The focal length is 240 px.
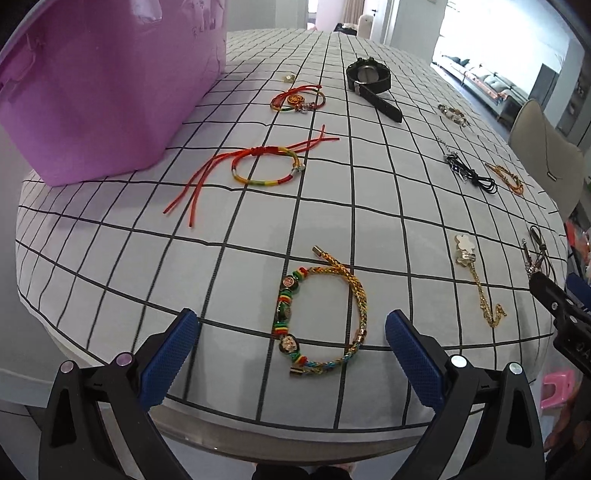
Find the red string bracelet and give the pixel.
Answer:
[265, 168]

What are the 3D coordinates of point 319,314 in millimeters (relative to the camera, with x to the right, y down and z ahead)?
(13, 40, 121)

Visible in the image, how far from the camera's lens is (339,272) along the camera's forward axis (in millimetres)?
132

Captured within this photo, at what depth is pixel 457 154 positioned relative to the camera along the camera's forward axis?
0.224 m

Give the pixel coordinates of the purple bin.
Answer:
(101,85)

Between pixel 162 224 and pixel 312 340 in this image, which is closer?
pixel 312 340

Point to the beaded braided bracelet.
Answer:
(322, 320)

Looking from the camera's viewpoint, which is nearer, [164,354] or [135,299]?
[164,354]

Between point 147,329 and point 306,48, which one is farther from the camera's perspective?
point 306,48

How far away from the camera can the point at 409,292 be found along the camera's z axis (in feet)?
0.427

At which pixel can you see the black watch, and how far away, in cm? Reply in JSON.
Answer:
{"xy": [370, 80], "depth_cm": 28.6}

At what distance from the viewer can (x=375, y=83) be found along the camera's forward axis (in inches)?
10.20

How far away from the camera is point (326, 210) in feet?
0.523

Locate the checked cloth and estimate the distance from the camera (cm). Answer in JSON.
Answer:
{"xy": [407, 188], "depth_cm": 18.0}

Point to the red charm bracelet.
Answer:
(297,99)

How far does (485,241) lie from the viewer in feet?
0.517

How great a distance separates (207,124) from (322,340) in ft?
0.755

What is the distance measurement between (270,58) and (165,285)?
47.2cm

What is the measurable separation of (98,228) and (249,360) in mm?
157

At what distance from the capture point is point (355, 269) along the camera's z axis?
137 mm

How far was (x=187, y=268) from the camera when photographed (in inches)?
5.11

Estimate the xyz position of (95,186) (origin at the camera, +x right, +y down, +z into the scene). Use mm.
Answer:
(-198, -55, 166)

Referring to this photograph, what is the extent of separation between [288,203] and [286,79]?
0.829ft
